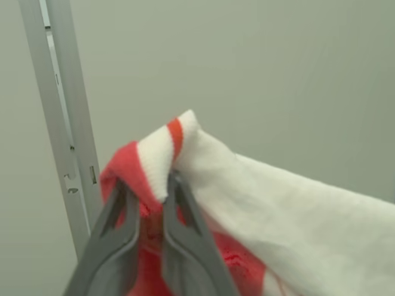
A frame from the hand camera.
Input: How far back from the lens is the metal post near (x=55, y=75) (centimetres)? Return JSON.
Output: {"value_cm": 60.2}
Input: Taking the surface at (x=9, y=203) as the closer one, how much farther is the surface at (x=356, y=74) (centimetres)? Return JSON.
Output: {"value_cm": 53.7}
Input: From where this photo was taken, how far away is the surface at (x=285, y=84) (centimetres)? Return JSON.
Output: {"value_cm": 94.2}
